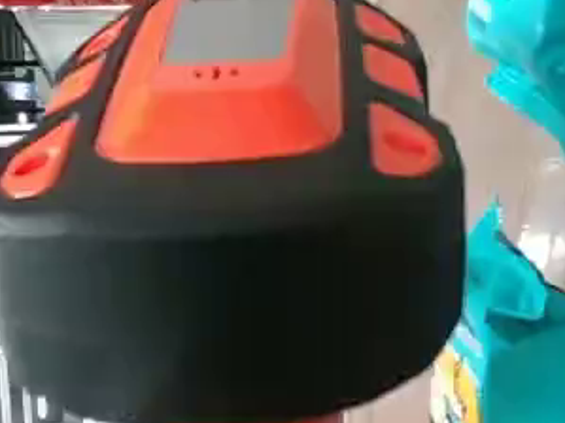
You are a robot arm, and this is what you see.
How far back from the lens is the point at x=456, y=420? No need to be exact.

9 inches.

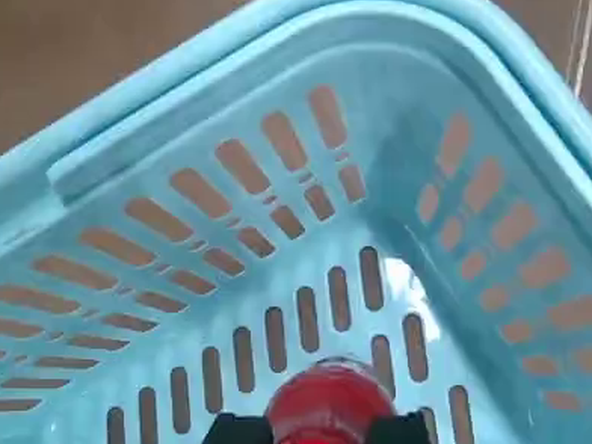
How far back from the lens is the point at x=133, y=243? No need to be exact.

9 inches.

